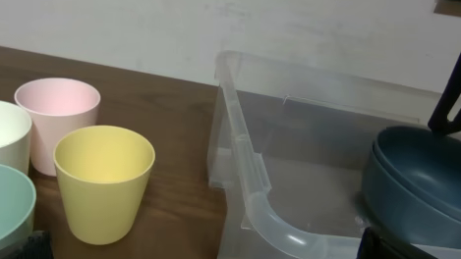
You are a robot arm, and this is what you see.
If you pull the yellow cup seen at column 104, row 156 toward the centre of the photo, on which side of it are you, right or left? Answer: right
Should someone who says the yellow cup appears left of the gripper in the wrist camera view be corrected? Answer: no
